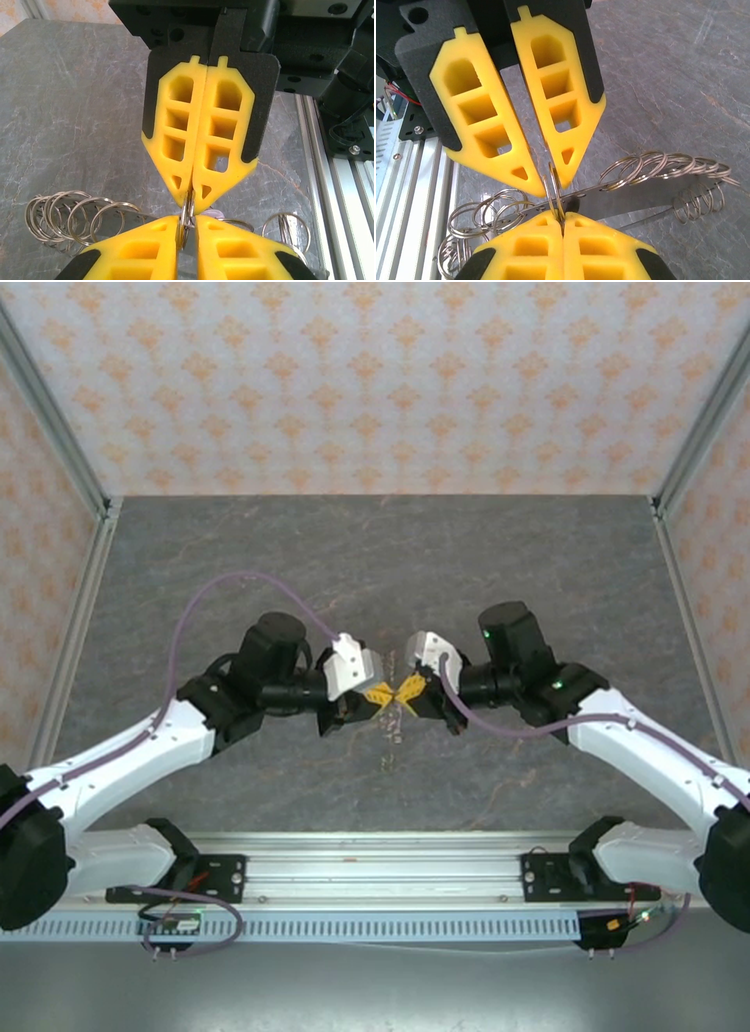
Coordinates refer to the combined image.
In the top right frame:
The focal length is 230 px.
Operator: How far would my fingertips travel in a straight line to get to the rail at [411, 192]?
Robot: I estimate 30.8 cm.
